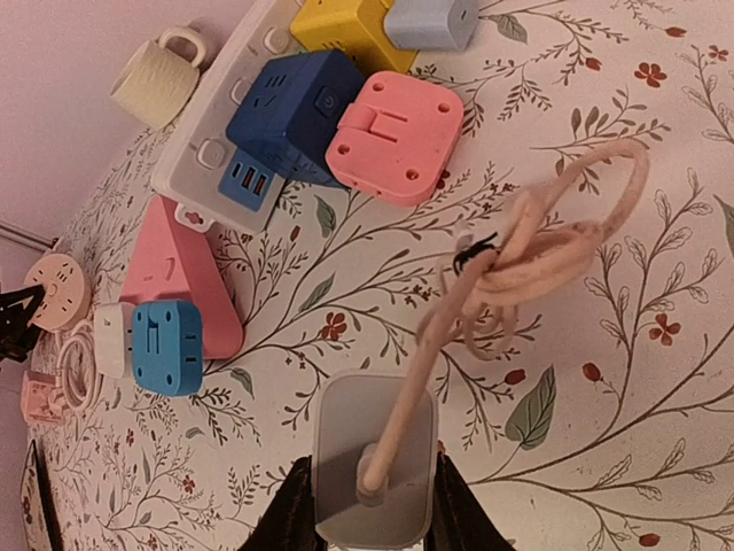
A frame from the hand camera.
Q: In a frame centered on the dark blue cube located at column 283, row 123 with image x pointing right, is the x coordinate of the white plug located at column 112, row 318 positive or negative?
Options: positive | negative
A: negative
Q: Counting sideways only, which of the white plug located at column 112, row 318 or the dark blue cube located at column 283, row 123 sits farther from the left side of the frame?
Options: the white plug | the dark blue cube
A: the dark blue cube
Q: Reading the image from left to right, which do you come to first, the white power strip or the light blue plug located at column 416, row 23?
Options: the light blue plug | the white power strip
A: the white power strip
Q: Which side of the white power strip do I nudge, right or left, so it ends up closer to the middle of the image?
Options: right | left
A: left
